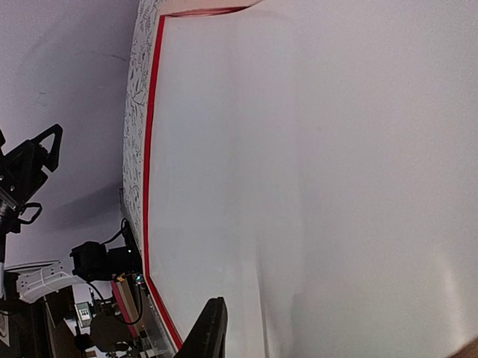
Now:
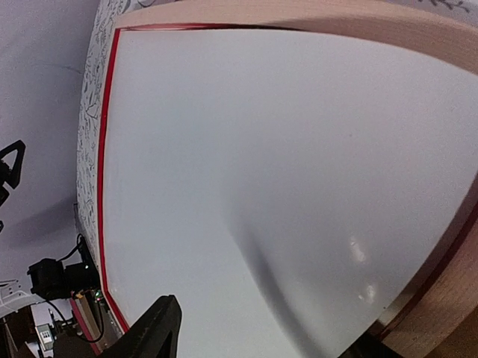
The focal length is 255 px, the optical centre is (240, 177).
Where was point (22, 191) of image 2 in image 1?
[63, 175]
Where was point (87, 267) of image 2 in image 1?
[129, 251]
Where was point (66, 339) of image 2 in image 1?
[105, 319]
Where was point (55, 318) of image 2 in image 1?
[95, 297]
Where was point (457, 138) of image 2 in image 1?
out of view
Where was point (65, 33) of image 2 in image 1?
[108, 22]
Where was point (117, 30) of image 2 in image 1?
[162, 17]
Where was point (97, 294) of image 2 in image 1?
[138, 278]
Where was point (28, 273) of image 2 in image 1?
[71, 255]
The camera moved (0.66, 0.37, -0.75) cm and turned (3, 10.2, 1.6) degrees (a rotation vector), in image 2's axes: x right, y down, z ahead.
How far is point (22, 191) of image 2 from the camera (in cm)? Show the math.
Same point in image 1: (63, 175)
Lens distortion: too large to triangulate
Estimated depth ≈ 48.1 cm
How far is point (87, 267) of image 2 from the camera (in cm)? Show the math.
Same point in image 1: (129, 251)
Lens distortion: too large to triangulate
Estimated depth ≈ 48.6 cm
